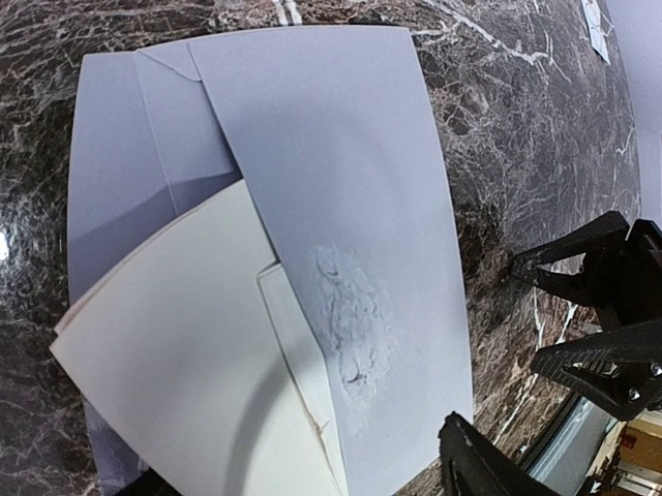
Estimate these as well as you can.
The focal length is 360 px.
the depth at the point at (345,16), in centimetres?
Roughly 12 centimetres.
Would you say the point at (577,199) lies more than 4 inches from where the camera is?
Yep
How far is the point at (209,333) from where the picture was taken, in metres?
Its depth is about 0.09 metres.
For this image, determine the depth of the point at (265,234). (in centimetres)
It's about 11 centimetres away.
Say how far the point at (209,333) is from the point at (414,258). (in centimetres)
roughly 9 centimetres
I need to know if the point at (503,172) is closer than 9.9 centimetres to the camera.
Nope
